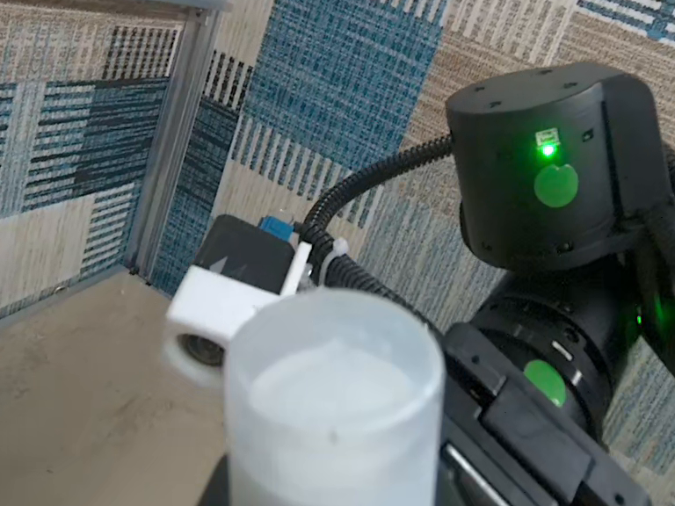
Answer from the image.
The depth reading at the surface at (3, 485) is 51 cm.
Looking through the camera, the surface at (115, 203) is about 78 cm away.
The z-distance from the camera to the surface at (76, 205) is 72 cm.
